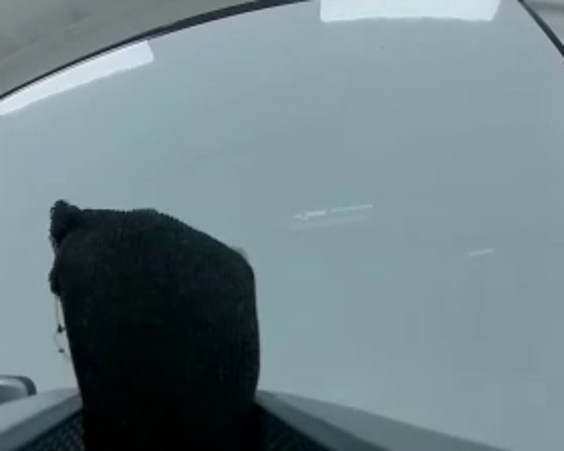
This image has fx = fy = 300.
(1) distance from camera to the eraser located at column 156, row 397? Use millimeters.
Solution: 71 mm.
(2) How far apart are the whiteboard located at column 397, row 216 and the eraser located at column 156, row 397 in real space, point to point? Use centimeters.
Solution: 29.7 cm.
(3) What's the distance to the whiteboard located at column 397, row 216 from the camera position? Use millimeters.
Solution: 320 mm.
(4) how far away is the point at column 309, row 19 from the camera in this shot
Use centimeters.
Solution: 42.5 cm.
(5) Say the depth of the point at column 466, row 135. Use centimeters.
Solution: 35.6 cm.
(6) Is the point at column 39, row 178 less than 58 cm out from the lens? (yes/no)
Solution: Yes.
